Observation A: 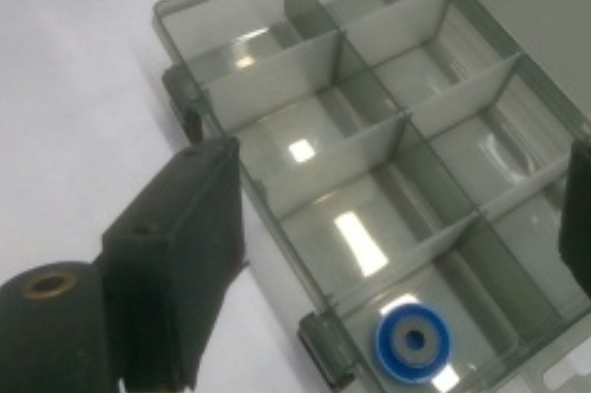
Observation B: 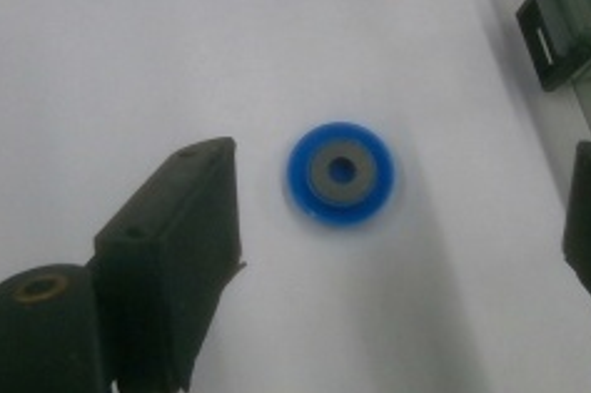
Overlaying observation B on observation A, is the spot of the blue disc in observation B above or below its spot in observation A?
Above
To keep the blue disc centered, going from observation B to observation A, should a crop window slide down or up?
Down
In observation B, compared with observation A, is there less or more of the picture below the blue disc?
More
